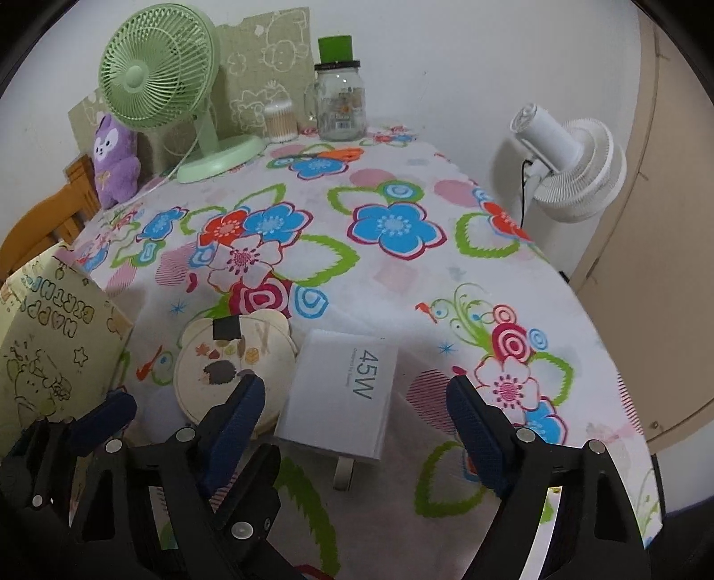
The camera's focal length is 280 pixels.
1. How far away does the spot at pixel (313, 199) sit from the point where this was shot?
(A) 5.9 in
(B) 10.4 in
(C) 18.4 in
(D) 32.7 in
(B) 10.4 in
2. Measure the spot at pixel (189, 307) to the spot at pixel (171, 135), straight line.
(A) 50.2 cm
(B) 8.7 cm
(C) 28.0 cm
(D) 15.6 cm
(A) 50.2 cm
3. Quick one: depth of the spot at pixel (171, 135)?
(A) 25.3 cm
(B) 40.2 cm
(B) 40.2 cm
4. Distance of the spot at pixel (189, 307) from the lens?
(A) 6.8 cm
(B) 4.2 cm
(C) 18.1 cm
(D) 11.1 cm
(C) 18.1 cm
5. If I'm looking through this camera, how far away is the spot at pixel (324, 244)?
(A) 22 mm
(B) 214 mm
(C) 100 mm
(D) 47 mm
(B) 214 mm
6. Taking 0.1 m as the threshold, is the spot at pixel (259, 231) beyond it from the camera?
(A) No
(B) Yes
(B) Yes
